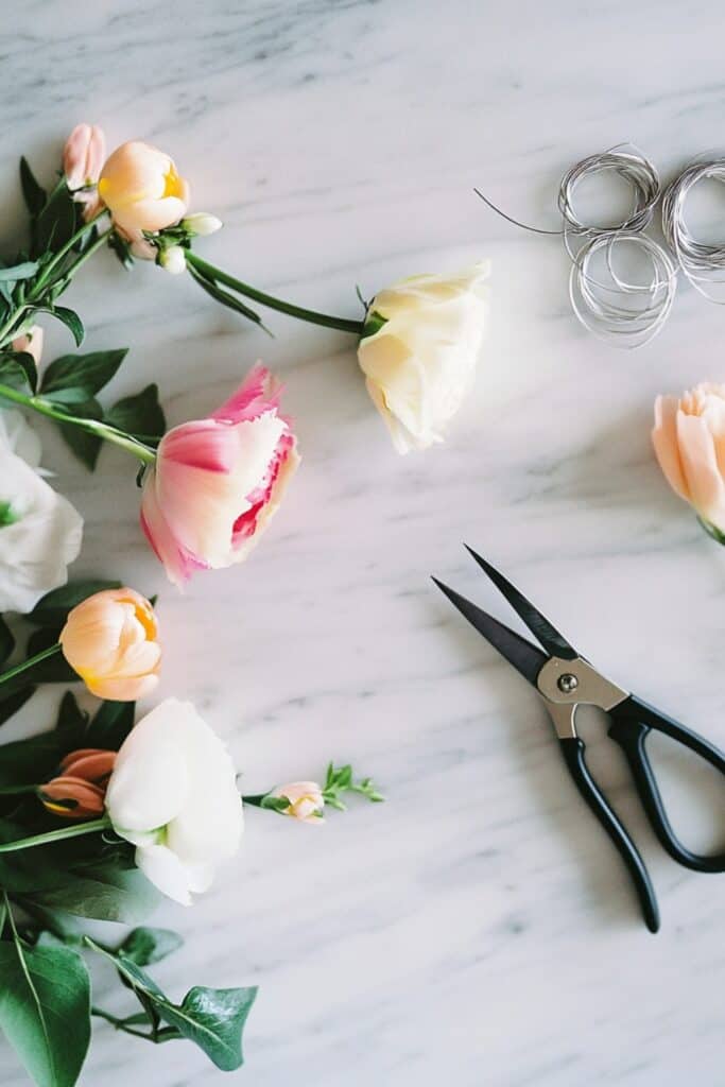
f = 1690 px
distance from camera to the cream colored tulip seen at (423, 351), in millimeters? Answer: Approximately 642 mm
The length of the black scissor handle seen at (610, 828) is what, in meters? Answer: Approximately 0.085 m
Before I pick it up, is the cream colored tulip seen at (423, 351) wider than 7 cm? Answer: Nope
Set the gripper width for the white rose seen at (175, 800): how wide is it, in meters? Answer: Approximately 0.050 m
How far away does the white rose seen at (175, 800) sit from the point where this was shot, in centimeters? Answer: Approximately 62.8 cm
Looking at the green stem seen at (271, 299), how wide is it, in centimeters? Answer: Approximately 0.4 cm
